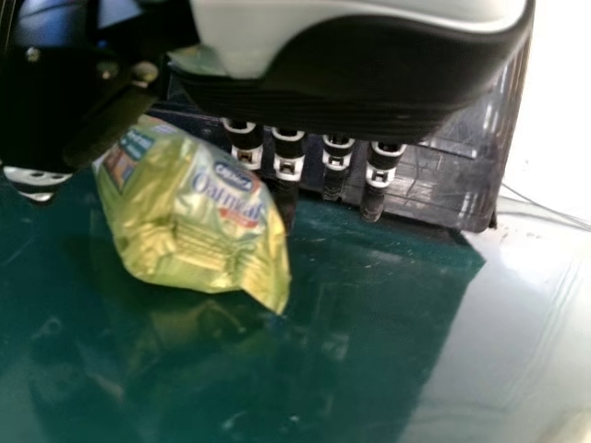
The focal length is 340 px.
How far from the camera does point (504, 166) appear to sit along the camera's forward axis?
192 millimetres

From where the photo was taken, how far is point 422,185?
20.1 centimetres

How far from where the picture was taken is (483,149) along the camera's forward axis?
190 millimetres

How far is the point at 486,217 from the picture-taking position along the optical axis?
0.198 m
